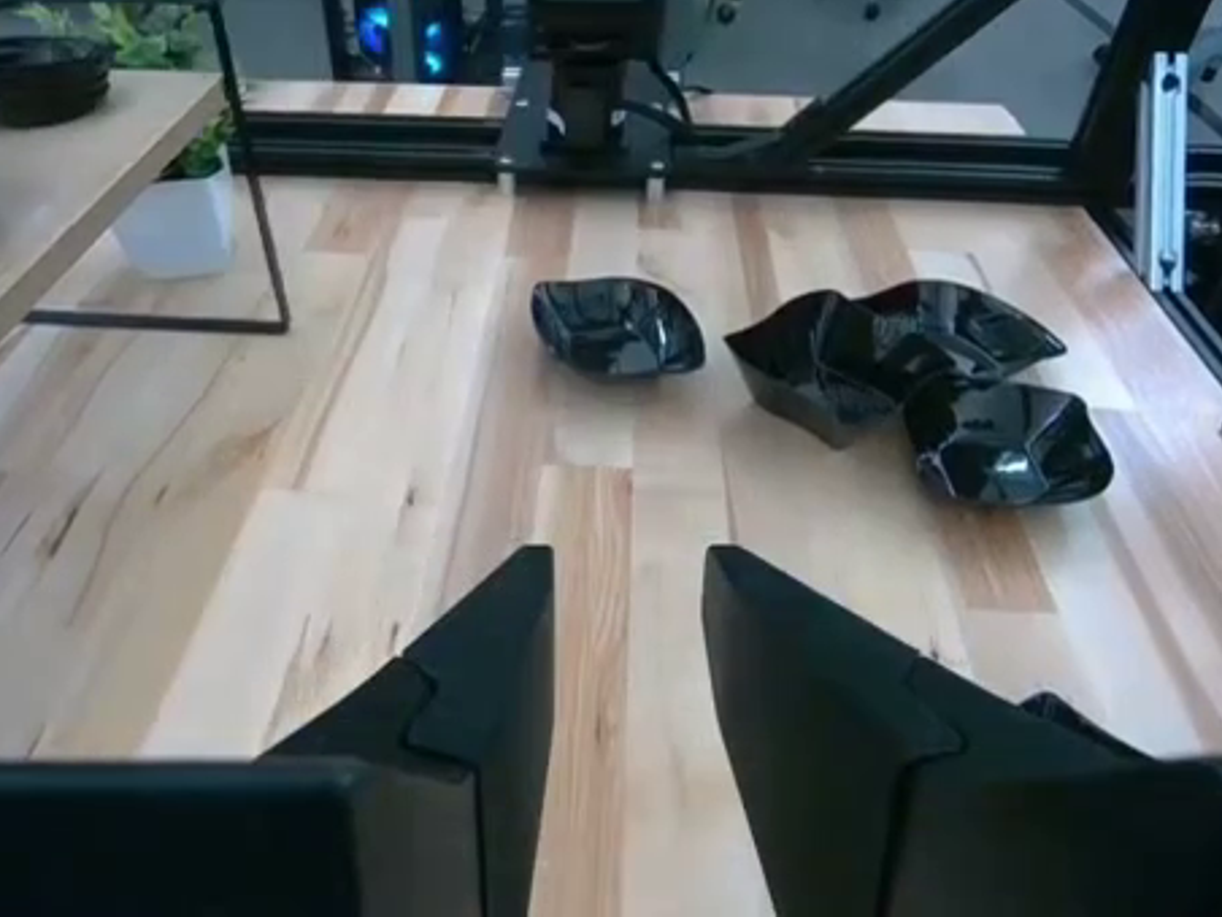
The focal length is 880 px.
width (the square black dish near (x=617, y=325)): 0.088m
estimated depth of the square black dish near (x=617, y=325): 0.474m
